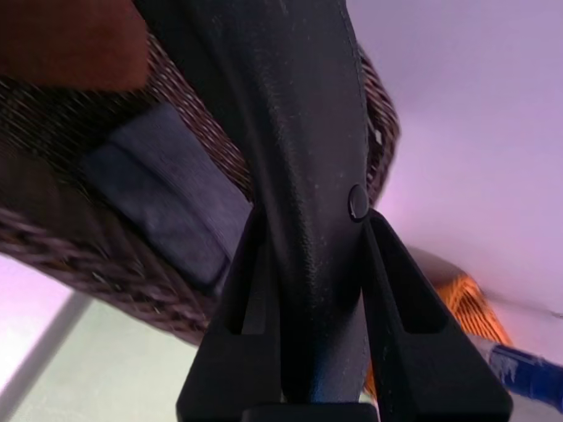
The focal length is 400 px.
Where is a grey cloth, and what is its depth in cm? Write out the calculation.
Pixel: (152, 171)
Opposite edges: (143, 232), (217, 169)
Apparent span = √((217 − 143)² + (232 − 169)²) = 97 px
Actual span ≈ 5.6 cm
Depth = focal length × actual span / apparent span = 400 × 5.6 / 97 = 23.1 cm
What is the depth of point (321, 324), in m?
0.10
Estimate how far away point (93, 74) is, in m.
0.19
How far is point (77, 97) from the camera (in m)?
0.23
